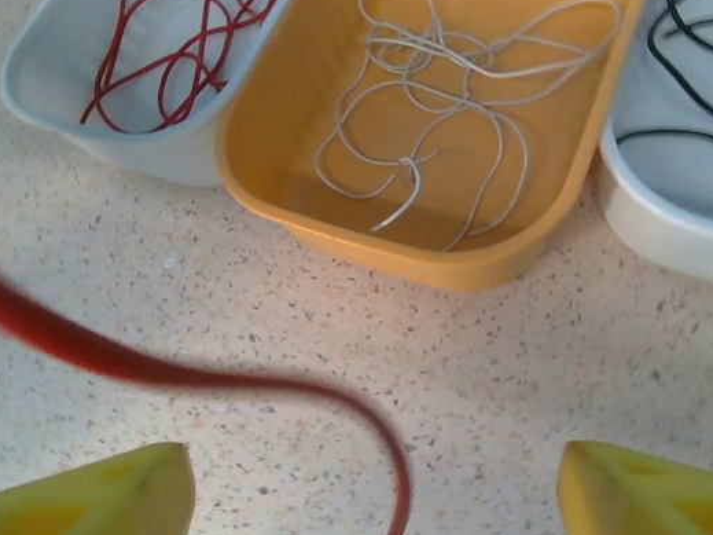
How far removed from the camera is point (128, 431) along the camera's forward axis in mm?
274

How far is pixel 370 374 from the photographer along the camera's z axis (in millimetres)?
256

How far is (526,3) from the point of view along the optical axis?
31.2cm

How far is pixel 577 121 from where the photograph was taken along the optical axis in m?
0.269

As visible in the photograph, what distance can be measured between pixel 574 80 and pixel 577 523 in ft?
0.834

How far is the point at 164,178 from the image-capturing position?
318mm

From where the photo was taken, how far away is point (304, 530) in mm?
236

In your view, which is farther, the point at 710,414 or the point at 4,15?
the point at 4,15

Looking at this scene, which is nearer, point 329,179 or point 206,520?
point 206,520

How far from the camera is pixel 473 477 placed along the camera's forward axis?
0.749 ft

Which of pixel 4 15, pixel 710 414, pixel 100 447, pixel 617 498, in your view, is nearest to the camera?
pixel 617 498

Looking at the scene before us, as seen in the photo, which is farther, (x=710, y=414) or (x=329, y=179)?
(x=329, y=179)

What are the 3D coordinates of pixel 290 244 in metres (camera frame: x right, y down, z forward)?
(-0.036, -0.013, 0.294)

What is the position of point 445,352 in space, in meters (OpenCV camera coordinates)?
(0.042, 0.040, 0.252)

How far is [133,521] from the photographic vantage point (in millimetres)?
74

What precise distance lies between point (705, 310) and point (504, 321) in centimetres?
8.7

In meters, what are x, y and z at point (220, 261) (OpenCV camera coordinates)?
(-0.075, -0.003, 0.300)

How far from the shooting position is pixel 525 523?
21.7 centimetres

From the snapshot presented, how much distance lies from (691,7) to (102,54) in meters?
0.356

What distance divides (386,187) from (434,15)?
0.115 meters

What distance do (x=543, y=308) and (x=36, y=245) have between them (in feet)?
0.990

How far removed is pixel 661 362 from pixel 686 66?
0.517 feet

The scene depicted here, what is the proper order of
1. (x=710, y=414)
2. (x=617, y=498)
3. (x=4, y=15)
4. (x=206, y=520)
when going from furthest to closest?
1. (x=4, y=15)
2. (x=206, y=520)
3. (x=710, y=414)
4. (x=617, y=498)
